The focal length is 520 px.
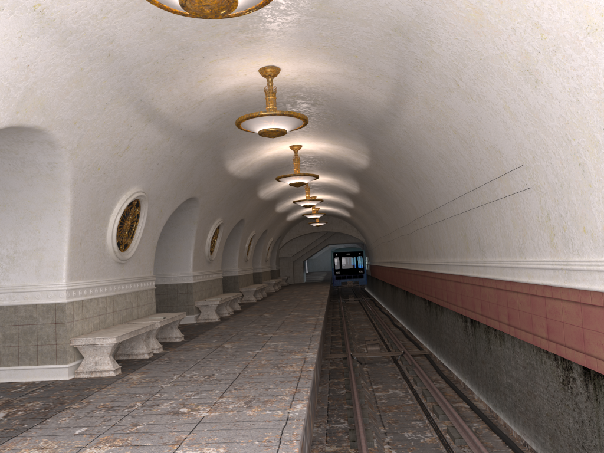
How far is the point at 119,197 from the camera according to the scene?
7881 mm

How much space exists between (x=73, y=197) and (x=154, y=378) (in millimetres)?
2487

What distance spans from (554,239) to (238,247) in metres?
14.4

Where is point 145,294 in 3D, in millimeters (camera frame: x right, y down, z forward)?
(-2844, 1227, 9500)

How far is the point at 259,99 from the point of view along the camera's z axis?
844 cm

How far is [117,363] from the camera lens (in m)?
7.66

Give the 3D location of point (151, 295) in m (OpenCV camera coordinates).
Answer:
(-2.82, 1.30, 9.80)

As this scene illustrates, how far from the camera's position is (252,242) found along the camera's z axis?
821 inches

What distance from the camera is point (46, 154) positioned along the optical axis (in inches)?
238

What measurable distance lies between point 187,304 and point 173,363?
5.33 meters

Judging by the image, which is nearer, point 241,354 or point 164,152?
point 241,354

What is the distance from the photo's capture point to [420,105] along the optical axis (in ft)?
22.1

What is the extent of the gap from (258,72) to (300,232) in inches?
948

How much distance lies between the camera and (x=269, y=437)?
4.01 meters

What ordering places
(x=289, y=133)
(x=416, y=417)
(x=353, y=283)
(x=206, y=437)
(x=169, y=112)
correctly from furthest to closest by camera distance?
(x=353, y=283) → (x=289, y=133) → (x=416, y=417) → (x=169, y=112) → (x=206, y=437)

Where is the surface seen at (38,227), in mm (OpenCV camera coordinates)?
(-3382, 19, 6717)

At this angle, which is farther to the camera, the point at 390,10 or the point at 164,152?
the point at 164,152

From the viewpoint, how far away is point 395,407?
340 inches

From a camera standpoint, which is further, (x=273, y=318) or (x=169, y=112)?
(x=273, y=318)

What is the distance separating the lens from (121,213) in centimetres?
792

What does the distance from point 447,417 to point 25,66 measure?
674 centimetres

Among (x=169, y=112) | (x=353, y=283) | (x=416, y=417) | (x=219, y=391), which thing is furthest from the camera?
(x=353, y=283)

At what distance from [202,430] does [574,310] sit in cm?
341
